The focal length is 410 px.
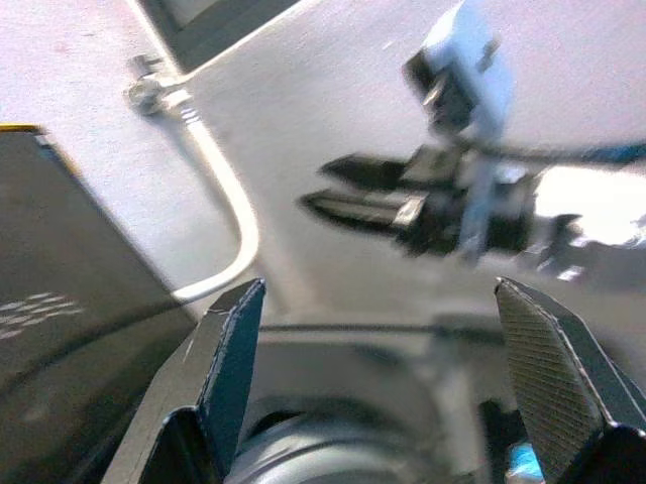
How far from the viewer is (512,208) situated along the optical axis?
22.2 cm

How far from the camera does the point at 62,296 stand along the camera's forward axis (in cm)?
35.5

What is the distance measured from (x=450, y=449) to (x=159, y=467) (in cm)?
27.7

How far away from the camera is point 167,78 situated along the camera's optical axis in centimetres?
72.2

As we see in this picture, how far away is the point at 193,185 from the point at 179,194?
37mm

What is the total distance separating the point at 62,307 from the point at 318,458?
11.69 inches

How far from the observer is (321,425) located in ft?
1.431

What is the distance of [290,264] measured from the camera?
858mm

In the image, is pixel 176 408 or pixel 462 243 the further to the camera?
pixel 462 243

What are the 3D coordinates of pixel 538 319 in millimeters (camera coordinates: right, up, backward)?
(46, -17, -89)

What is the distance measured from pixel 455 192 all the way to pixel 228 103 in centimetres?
60.4

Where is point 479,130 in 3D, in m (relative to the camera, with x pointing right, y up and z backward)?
(0.072, 0.052, -0.193)

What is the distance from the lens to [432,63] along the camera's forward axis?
7.02 inches

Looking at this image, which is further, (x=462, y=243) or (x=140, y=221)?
(x=140, y=221)

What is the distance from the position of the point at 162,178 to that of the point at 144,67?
6.81 inches

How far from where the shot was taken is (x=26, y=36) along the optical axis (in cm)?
55.3

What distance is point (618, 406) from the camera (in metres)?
0.066

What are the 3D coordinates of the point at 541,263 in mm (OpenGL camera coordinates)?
(119, -13, -227)

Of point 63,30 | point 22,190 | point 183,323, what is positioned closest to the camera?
point 22,190

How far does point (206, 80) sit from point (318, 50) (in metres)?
0.230

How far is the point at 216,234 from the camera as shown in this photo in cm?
73.8

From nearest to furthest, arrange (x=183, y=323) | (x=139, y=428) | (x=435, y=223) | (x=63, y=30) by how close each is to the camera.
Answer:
(x=139, y=428) < (x=435, y=223) < (x=183, y=323) < (x=63, y=30)

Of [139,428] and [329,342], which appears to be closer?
[139,428]
